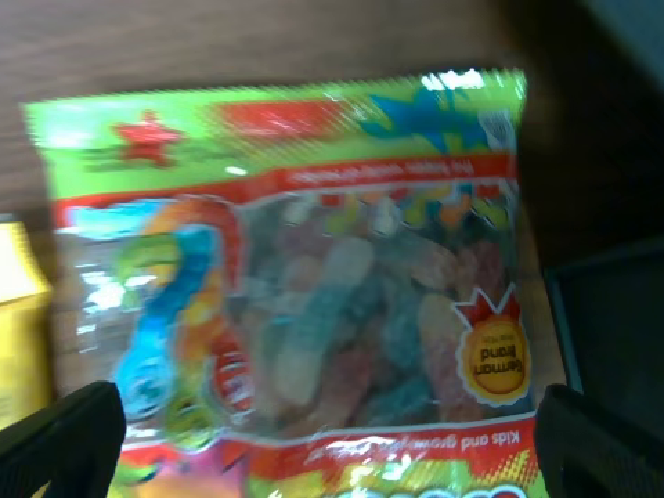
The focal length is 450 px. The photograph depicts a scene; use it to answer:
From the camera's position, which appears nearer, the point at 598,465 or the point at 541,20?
the point at 598,465

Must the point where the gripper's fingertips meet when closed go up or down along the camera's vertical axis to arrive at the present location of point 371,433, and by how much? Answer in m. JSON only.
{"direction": "down", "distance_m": 0.023}

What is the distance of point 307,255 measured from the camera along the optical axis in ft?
0.486

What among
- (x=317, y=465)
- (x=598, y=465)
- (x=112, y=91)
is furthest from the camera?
(x=112, y=91)

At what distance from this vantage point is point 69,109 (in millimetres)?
154

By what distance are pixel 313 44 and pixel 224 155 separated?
0.050 m

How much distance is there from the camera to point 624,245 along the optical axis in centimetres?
14.0

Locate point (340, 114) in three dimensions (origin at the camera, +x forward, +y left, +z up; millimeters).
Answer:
(152, -3, 45)

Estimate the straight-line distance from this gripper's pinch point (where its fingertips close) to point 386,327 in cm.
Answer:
5.3

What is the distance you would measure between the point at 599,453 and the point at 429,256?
7.9 centimetres

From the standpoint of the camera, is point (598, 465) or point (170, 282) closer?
point (598, 465)

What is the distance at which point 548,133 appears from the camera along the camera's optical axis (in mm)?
148

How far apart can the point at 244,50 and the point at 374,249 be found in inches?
3.31

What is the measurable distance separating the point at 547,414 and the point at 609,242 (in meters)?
0.076

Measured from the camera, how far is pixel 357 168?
150mm

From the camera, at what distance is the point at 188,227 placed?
15.0 centimetres

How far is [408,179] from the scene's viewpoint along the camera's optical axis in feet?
0.487

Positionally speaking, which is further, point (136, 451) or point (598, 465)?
point (136, 451)

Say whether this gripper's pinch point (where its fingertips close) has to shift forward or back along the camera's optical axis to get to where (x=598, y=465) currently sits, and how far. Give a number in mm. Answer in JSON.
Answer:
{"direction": "back", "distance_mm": 21}

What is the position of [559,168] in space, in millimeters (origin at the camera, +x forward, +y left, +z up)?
(146, -74, 26)

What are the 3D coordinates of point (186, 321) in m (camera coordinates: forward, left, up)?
(0.146, 0.048, -0.024)

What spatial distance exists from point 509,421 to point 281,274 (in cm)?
8.4

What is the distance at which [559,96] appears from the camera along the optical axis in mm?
149

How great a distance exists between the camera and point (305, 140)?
151 mm

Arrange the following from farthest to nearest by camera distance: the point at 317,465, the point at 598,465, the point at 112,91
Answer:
1. the point at 112,91
2. the point at 317,465
3. the point at 598,465

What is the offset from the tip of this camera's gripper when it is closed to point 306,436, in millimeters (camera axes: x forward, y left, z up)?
(46, 6, -25)

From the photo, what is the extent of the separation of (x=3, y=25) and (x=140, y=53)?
5.6cm
